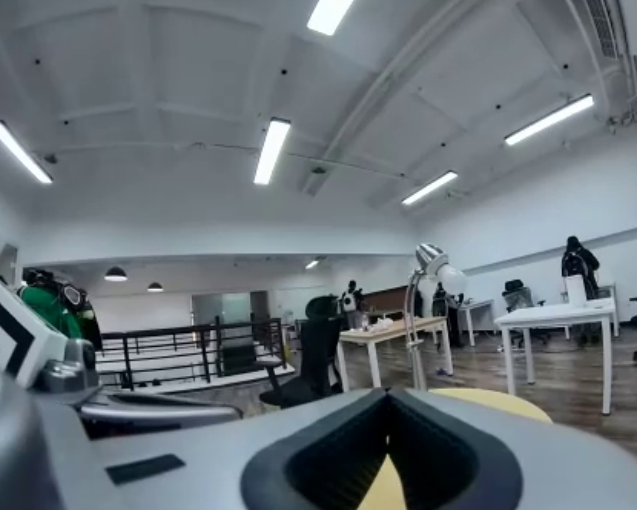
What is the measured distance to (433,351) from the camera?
3.628 metres

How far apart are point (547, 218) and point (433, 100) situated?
108.96 inches

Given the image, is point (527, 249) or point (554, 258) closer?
point (554, 258)

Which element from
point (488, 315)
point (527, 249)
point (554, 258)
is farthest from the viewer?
point (488, 315)

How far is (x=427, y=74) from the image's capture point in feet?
7.177

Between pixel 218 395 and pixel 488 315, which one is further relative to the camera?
pixel 488 315

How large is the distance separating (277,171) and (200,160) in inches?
54.87

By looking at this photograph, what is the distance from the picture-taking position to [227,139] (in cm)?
359.7

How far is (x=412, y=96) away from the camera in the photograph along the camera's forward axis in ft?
8.376

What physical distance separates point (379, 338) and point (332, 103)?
3.007 metres

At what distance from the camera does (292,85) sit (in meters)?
2.670

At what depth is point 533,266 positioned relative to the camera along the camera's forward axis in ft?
9.659

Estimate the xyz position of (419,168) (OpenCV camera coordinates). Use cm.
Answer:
(184.5, -170.5, 400.5)

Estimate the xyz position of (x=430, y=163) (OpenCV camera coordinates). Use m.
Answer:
(1.982, -1.753, 3.820)

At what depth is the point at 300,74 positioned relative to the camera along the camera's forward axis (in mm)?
2506

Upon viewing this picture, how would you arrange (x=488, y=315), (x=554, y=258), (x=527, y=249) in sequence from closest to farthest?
1. (x=554, y=258)
2. (x=527, y=249)
3. (x=488, y=315)

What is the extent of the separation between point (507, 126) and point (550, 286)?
9.191ft

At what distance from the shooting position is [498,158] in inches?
128.33

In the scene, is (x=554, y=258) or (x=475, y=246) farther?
(x=475, y=246)

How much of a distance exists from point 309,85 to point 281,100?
0.444 metres

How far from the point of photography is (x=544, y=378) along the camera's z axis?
4.522ft

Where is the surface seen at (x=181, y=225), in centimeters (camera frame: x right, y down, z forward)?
(-239.7, -53.3, 401.7)

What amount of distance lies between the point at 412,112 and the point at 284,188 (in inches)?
111.39
